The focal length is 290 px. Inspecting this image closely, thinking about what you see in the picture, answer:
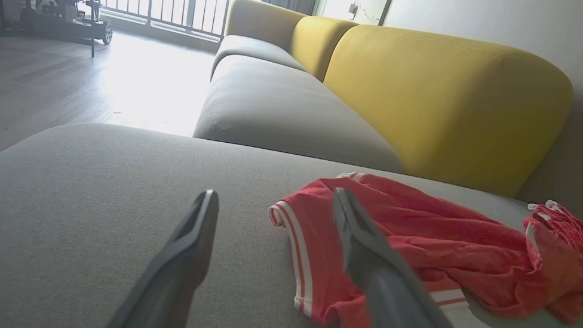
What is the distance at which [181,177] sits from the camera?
0.361 metres

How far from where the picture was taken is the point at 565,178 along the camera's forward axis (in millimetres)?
716

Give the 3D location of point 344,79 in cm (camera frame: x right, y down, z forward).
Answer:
(23.5, -37.8, 130.5)

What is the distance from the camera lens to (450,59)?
0.770 meters

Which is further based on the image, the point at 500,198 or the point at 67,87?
the point at 67,87

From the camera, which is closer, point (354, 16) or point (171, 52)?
point (354, 16)

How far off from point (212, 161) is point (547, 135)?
31.09 inches

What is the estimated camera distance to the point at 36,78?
1333 mm

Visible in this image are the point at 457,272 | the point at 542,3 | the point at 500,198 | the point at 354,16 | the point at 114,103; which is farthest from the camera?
the point at 354,16

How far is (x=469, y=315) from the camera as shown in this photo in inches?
11.63

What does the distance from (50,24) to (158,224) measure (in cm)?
260.9

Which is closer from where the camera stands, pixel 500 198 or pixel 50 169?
pixel 50 169

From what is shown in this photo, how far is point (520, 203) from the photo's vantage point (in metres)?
0.671

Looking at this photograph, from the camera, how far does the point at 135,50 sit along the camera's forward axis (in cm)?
226.8

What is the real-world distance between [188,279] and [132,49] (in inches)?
107.56

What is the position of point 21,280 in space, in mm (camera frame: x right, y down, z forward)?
(-201, 87, 200)

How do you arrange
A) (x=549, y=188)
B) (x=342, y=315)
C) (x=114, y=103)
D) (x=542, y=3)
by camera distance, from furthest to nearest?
1. (x=114, y=103)
2. (x=542, y=3)
3. (x=549, y=188)
4. (x=342, y=315)

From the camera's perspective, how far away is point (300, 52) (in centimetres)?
202.9

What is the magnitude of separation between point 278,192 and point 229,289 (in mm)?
161

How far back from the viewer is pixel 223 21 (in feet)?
10.141

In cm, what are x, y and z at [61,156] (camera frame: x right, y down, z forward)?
(-29.2, -0.9, 34.8)

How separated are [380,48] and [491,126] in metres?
0.533

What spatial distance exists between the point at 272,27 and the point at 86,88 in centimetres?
152.2
